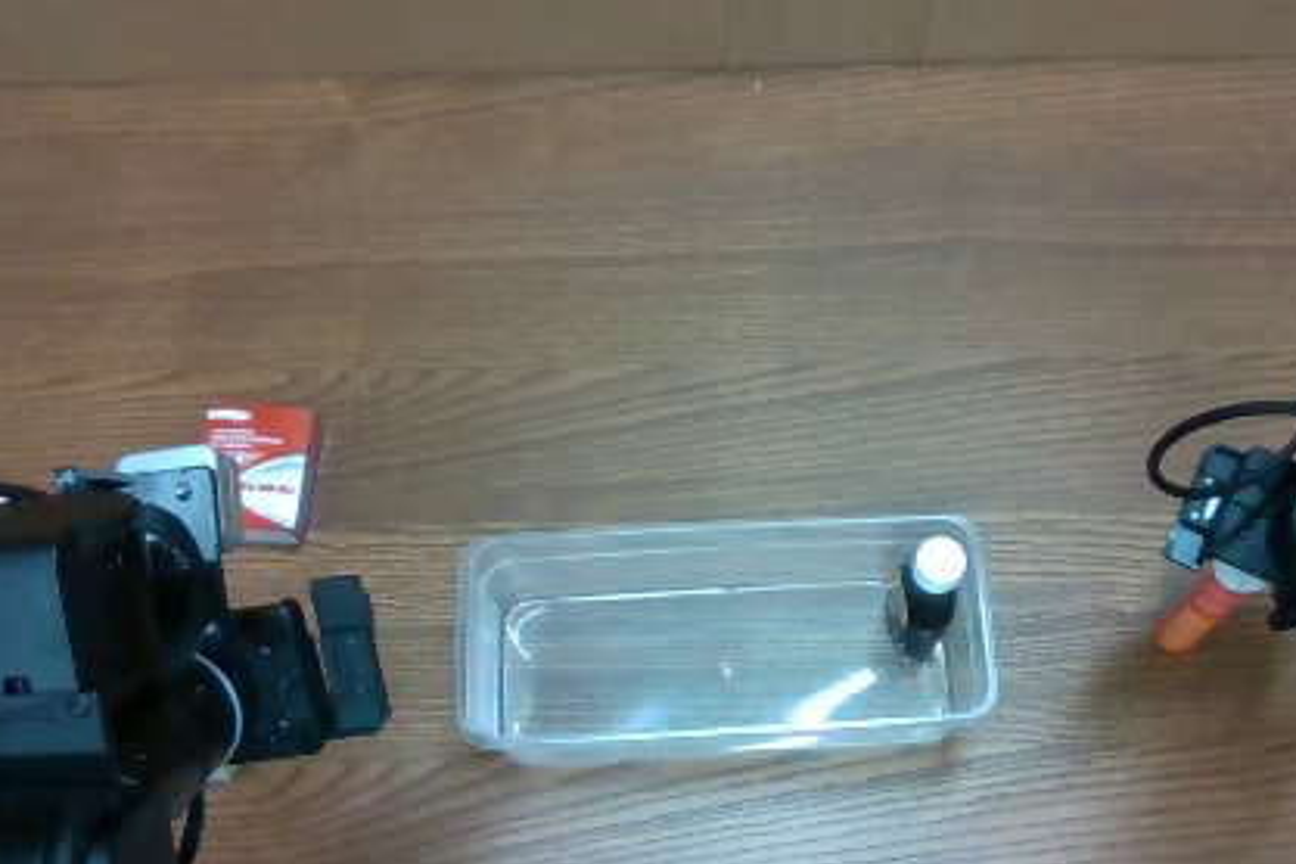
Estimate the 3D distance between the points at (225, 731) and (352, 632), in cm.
7.0
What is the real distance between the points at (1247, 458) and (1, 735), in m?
0.592
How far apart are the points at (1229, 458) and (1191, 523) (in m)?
0.042
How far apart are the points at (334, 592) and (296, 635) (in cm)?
3.0
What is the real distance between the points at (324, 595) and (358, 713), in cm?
5.2
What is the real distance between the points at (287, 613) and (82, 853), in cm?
17.2
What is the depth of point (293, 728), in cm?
57.8
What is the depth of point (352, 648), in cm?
59.0
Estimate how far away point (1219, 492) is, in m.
0.758
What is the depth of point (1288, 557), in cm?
71.4
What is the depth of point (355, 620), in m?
0.593
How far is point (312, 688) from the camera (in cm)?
57.4
